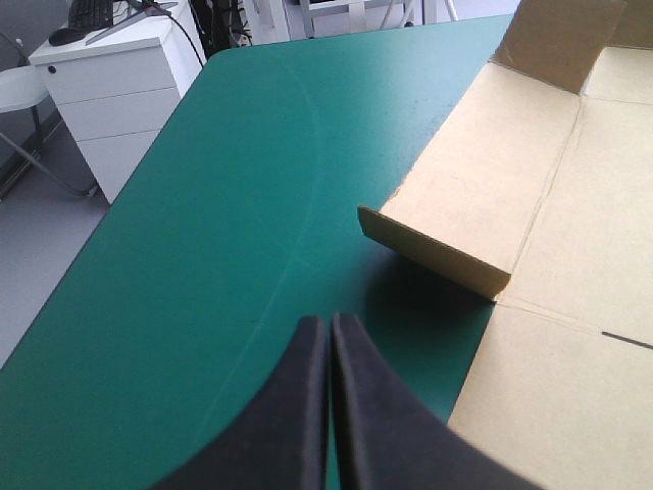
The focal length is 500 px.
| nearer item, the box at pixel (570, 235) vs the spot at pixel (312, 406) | The spot at pixel (312, 406). |
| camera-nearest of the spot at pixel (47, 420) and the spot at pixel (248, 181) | The spot at pixel (47, 420). |
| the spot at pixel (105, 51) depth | 1.517 metres. |
